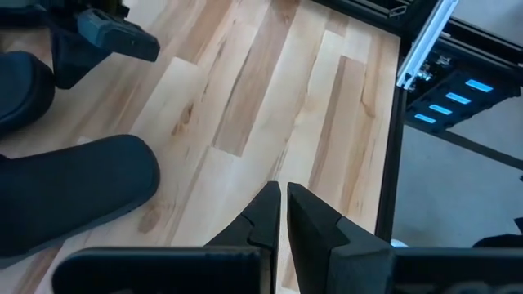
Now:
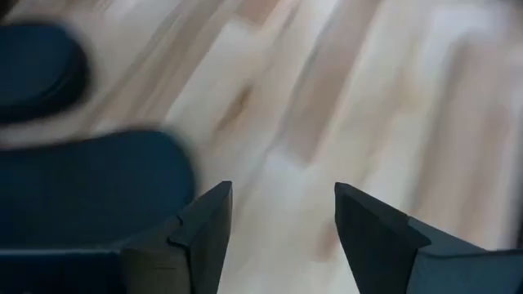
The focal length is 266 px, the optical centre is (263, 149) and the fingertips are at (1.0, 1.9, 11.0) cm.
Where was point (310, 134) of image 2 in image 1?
[238, 134]
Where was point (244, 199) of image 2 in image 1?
[194, 185]
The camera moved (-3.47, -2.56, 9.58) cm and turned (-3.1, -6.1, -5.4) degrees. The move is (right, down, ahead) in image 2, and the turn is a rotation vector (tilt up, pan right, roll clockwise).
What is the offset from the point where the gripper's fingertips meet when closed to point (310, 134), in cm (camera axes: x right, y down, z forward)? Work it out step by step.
In image 1: (238, 134)
Lens distortion: small
Corrected for the turn = (238, 134) rotated by (3.1, 6.1, 5.4) degrees = (269, 119)
Shift in x = 269 − 310 = -41 px
Pixels from centre = 269 − 263 = 6 px
Depth = (focal length × move right − pixels from centre × move ahead) / shift = (266 × (-3.47) − 6 × 9.58) / (-41) = (-923.02 − 57.48) / (-41) = -980.5 / (-41) = 23.9 cm
Right of the camera = (x − centre x) × depth / focal length = (310 − 263) × 23.9 / 266 = 4.2 cm
Down from the camera = (y − centre y) × depth / focal length = (134 − 149) × 23.9 / 266 = -1.3 cm
From the fingertips = (right, down, depth) − fingertips = (4.2, -1.3, 23.9) − (1.0, 1.9, 11.0) = (3.2, -3.2, 12.9) cm
Between the fingers? no
